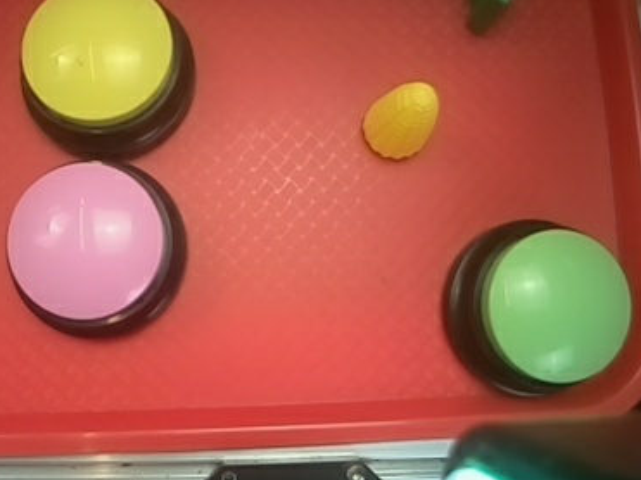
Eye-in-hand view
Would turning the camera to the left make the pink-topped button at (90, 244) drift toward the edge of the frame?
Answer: no
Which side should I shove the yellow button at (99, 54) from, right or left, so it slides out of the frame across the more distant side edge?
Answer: left
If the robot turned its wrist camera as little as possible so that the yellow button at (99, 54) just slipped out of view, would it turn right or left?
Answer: right
